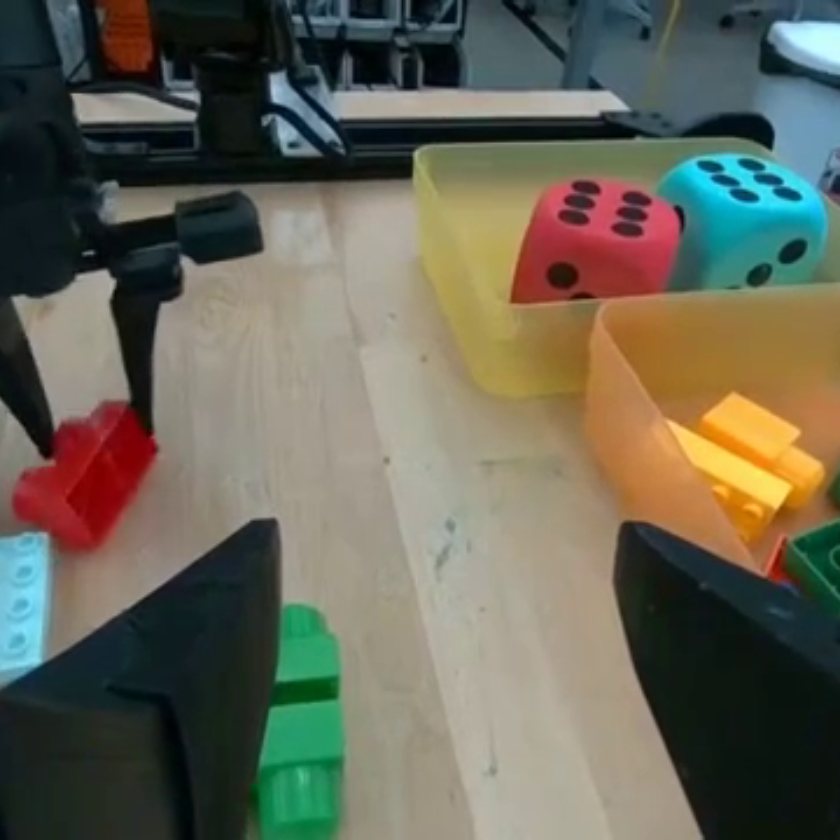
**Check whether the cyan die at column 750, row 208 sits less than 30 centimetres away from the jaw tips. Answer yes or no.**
no

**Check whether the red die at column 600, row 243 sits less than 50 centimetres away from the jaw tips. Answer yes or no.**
yes

